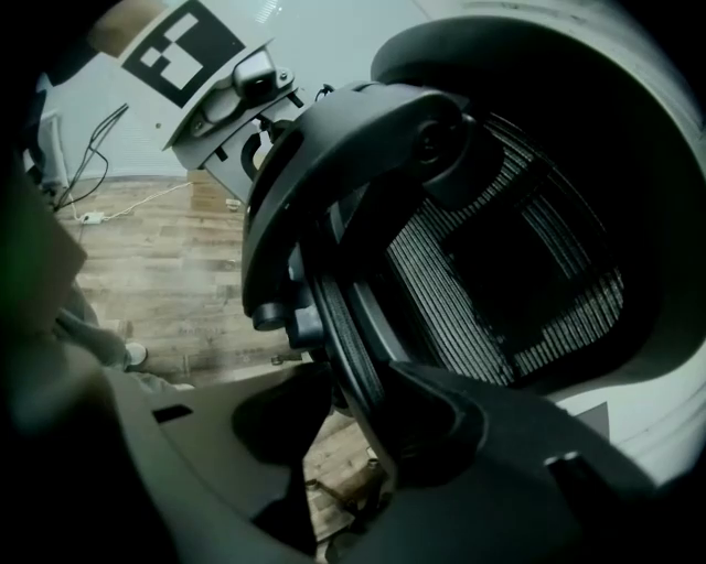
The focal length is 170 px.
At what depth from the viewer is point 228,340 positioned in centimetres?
70.7

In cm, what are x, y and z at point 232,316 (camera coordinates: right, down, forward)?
(-70.8, 19.9, 77.5)

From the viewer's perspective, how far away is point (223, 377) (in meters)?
0.607

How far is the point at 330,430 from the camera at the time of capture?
73.5 cm

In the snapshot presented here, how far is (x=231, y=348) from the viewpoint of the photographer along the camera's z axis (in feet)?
2.282

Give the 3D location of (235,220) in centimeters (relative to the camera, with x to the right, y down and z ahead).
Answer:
(-96.1, -46.4, 106.3)

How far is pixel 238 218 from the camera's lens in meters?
1.089

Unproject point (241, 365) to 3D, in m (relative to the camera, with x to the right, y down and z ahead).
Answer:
(-0.606, 0.430, 0.684)

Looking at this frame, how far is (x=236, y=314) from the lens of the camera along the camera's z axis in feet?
2.613

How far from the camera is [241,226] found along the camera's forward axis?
1.074 meters

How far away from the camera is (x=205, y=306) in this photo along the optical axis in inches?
27.80

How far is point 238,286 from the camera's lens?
2.873ft
